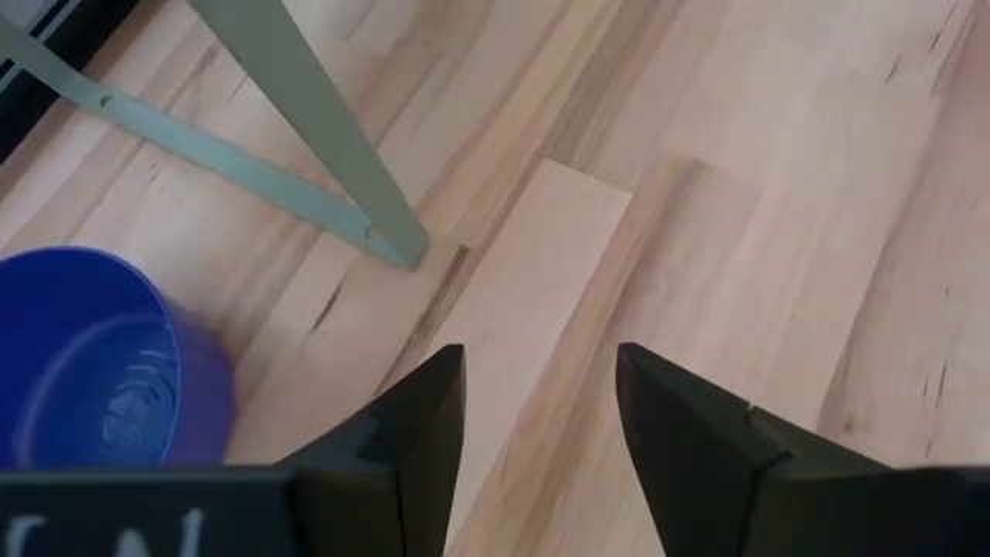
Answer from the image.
end effector lateral offset to the blue mini bowl at pixel [115, 369] - 17.4 cm left
the blue mini bowl at pixel [115, 369] forward separation from the fingertips along the approach axis - 8.9 cm
